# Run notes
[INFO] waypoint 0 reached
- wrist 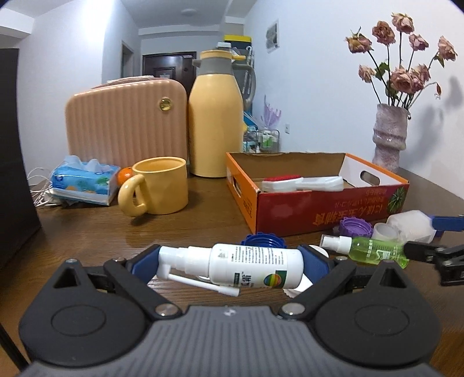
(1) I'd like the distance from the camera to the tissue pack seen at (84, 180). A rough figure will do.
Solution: 0.34 m
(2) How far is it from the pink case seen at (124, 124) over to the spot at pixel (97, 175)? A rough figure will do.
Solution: 0.14 m
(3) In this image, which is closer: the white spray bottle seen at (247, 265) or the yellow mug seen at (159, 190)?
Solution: the white spray bottle
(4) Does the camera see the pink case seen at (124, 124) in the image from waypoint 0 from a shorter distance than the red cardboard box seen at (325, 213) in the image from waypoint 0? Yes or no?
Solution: no
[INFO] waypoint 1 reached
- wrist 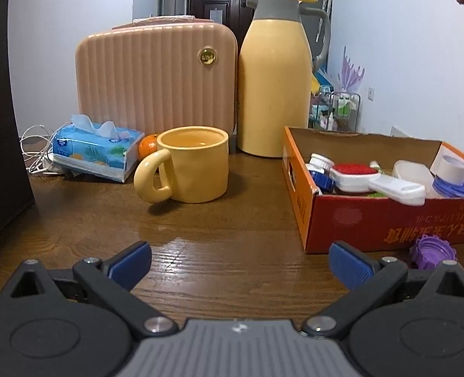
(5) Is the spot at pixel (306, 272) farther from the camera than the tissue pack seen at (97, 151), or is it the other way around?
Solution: the tissue pack seen at (97, 151)
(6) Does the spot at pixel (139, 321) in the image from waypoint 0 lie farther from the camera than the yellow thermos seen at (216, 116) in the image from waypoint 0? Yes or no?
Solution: no
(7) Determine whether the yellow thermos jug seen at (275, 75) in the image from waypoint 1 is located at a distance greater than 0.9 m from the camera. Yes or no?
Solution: no
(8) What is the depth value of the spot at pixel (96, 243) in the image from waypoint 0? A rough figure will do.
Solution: 0.27 m
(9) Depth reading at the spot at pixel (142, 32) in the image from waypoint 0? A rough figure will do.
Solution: 3.29 m
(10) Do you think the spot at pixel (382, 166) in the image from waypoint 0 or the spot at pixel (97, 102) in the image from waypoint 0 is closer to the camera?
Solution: the spot at pixel (97, 102) in the image from waypoint 0
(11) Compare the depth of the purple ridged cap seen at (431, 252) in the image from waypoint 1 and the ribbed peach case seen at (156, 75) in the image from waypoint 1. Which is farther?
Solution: the ribbed peach case
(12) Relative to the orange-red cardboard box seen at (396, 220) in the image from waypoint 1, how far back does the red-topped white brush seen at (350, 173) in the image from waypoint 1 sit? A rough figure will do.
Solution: 0.07 m
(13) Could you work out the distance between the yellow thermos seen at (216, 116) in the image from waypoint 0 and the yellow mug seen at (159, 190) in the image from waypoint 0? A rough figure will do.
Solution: 0.24 m
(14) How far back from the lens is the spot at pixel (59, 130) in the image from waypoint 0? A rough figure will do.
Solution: 2.07 m
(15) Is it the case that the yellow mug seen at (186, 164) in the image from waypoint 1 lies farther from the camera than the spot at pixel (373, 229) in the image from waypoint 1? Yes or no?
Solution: yes
